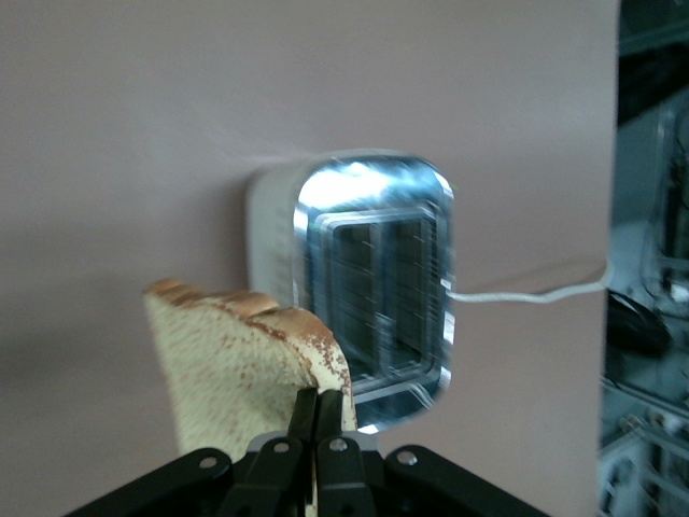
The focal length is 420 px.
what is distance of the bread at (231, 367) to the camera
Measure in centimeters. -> 17.4 centimeters
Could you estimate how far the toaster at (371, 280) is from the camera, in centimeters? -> 35.9 centimeters
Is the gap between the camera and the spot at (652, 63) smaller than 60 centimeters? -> nope
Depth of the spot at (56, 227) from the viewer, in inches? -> 15.8 inches
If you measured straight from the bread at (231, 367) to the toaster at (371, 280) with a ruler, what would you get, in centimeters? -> 20.0 centimeters
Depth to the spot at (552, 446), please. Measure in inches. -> 31.3 inches
